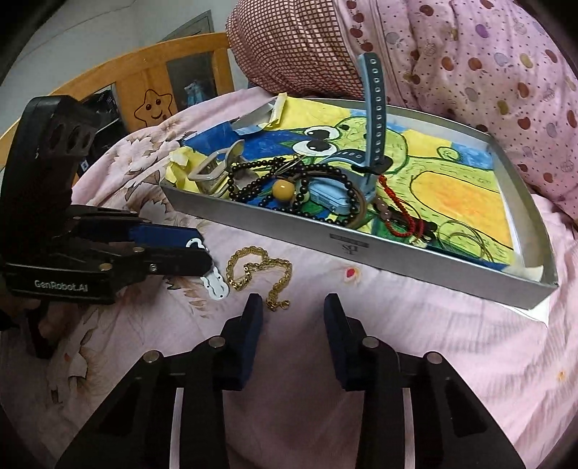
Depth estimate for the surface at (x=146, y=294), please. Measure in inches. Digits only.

5.2

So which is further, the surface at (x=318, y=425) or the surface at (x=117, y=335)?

surface at (x=117, y=335)

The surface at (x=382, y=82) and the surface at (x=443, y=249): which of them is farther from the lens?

surface at (x=443, y=249)

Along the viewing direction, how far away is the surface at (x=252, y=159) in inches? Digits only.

9.6

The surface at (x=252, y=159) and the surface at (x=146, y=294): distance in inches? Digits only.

7.2

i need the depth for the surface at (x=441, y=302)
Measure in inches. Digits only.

4.3

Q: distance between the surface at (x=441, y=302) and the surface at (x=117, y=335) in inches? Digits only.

8.6

